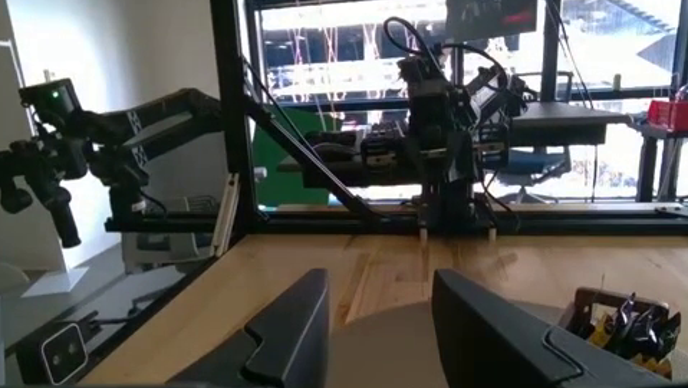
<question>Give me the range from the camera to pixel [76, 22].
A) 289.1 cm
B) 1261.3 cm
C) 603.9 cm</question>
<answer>A</answer>
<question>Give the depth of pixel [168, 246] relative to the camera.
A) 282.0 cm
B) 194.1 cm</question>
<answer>B</answer>
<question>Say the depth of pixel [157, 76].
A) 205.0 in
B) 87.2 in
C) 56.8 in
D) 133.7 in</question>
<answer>D</answer>
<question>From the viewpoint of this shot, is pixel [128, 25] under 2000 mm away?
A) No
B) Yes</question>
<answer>A</answer>
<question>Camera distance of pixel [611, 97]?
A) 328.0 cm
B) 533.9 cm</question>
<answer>A</answer>
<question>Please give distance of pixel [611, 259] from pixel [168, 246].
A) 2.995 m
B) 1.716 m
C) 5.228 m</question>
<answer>B</answer>
